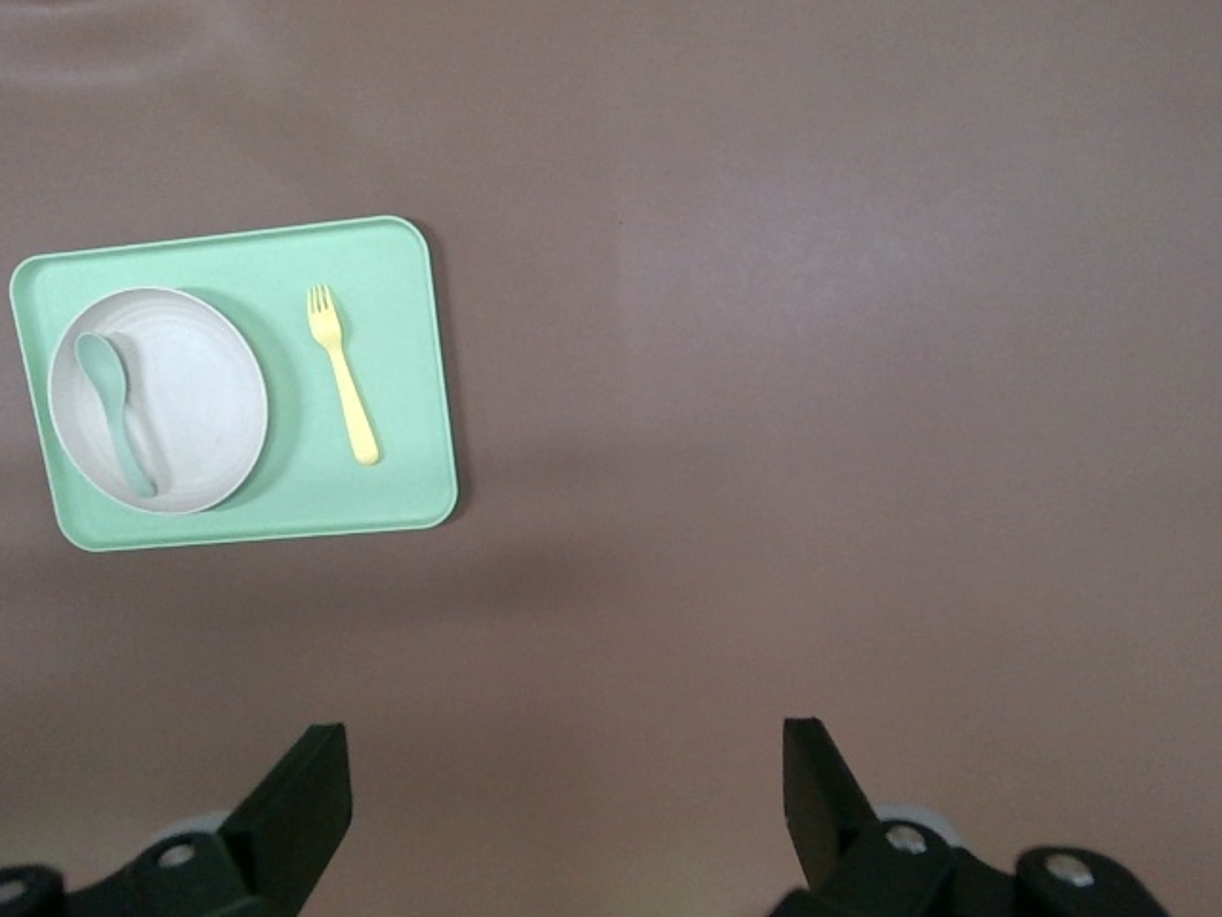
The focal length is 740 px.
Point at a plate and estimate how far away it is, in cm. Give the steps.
Position in the image: (197, 392)
Edges: (157, 287), (157, 512)
Size in the image = 512 - 287 = 225 px
Physical size ≈ 20.0 cm
Distance from the camera = focal length · physical size / size in the image = 740 · 20.0 / 225 = 65.8 cm
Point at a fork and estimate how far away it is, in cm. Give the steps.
Position in the image: (319, 304)
Edges: (313, 286), (367, 464)
Size in the image = √((367 - 313)² + (464 - 286)²) = 186 px
Physical size ≈ 15.8 cm
Distance from the camera = focal length · physical size / size in the image = 740 · 15.8 / 186 = 62.9 cm
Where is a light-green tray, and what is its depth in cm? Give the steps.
Position in the image: (308, 488)
Edges: (216, 237), (251, 538)
Size in the image = √((251 - 216)² + (538 - 237)²) = 303 px
Physical size ≈ 26.6 cm
Distance from the camera = focal length · physical size / size in the image = 740 · 26.6 / 303 = 65.0 cm
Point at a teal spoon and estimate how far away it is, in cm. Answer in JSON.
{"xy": [100, 362], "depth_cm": 63.3}
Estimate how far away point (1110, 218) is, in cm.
57.0
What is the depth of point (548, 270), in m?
0.612
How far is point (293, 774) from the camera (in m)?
0.125
